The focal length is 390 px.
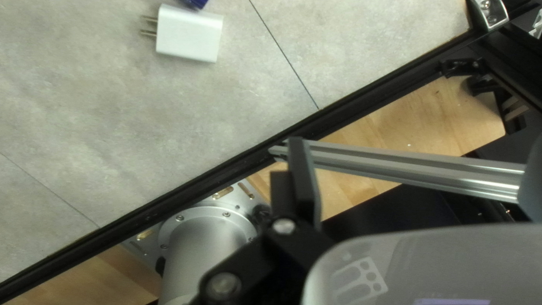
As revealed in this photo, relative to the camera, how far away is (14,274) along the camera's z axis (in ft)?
1.705

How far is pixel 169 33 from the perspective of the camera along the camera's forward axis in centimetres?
32.2

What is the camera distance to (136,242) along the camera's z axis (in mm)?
482

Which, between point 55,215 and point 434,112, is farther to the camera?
point 55,215

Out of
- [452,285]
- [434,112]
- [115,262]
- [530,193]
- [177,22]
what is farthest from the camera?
[115,262]

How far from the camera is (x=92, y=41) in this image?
34.8 centimetres

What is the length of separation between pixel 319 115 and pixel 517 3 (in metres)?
0.204

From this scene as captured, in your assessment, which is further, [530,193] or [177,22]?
[177,22]

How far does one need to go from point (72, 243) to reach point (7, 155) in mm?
140

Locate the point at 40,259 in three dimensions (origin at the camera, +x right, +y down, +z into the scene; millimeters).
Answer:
(-294, 137, 507)

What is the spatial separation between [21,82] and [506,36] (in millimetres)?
439

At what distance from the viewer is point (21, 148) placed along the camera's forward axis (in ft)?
1.341

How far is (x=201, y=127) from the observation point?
1.336 feet

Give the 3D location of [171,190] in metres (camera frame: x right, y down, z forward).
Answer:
(-0.114, 0.043, 0.453)

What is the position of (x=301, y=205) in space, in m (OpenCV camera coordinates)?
(0.009, 0.015, 0.111)

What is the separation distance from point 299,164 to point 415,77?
28.5cm

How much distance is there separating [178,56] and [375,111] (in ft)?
0.677

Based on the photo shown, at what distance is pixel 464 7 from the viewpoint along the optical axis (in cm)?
35.0

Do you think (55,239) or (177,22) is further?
(55,239)

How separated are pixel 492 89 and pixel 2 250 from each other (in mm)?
593

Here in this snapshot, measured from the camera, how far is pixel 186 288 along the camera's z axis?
39.0 cm

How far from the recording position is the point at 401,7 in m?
0.347

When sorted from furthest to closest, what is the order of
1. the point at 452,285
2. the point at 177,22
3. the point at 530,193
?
1. the point at 177,22
2. the point at 530,193
3. the point at 452,285
